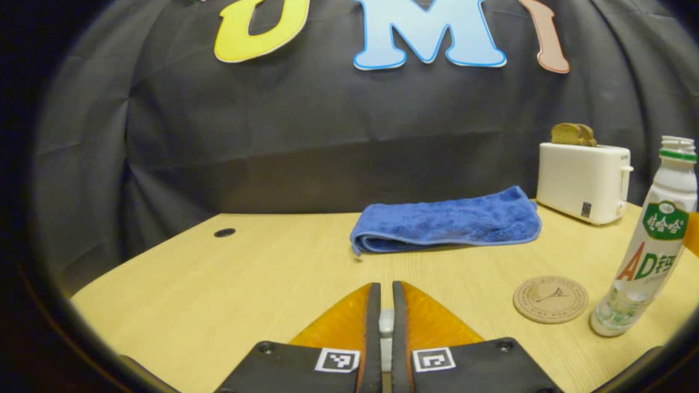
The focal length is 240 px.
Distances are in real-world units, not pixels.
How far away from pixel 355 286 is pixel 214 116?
61.4 cm

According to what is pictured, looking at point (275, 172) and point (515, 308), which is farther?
point (275, 172)

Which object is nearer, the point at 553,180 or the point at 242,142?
the point at 553,180

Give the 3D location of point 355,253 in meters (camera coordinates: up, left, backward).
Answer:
(-0.111, -0.008, -0.390)

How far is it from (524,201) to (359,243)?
1.068 ft

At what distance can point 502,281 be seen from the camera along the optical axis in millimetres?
230

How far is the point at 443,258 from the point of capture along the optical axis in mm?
324

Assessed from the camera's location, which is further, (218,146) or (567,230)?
(218,146)

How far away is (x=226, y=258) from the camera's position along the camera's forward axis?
0.390m

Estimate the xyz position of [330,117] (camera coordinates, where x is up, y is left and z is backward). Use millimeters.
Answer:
(209, 50, -527)

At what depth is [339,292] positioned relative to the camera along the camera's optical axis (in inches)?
11.18

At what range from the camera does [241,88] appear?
1.756 feet

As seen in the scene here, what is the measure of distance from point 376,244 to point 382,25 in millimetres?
584

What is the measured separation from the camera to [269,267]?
362 mm

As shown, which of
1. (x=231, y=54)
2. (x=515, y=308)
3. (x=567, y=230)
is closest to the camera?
(x=515, y=308)

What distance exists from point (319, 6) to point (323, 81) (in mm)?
304

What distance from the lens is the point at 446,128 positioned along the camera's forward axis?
1.586ft

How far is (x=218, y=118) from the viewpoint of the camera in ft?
1.842

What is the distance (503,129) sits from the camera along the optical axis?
45.5cm

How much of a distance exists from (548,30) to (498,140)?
1.592 ft

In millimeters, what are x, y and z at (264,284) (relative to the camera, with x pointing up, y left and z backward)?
(-146, 126, -307)

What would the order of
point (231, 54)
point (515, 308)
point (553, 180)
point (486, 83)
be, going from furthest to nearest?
1. point (231, 54)
2. point (486, 83)
3. point (553, 180)
4. point (515, 308)

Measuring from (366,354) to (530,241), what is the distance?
1.191 feet
